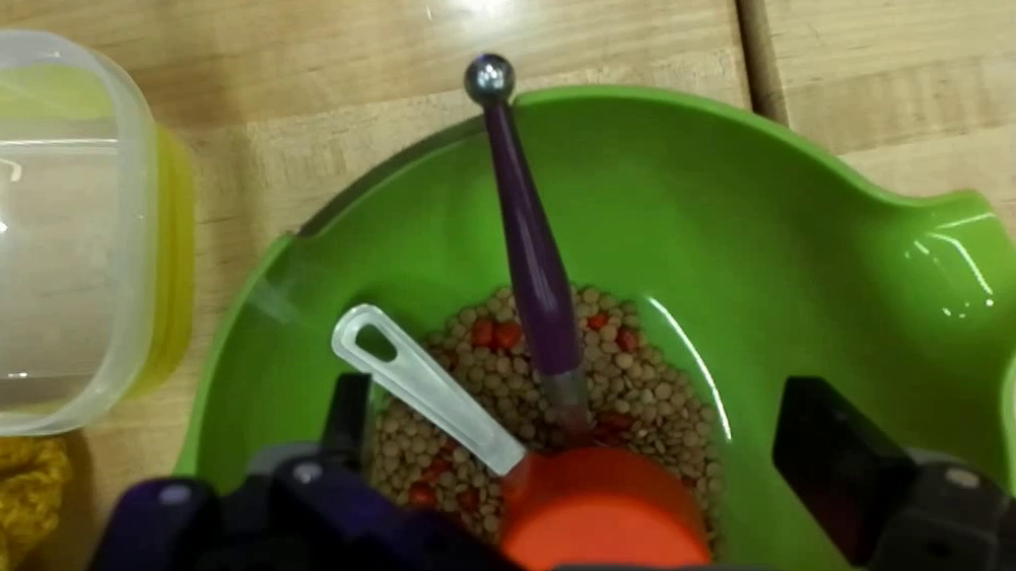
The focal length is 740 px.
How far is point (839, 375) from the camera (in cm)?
21.1
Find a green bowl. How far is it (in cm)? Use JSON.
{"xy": [794, 273], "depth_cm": 20.6}
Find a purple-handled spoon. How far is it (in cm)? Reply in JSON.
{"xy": [542, 288], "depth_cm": 18.9}
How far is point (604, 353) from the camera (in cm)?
24.6
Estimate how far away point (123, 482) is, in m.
0.268
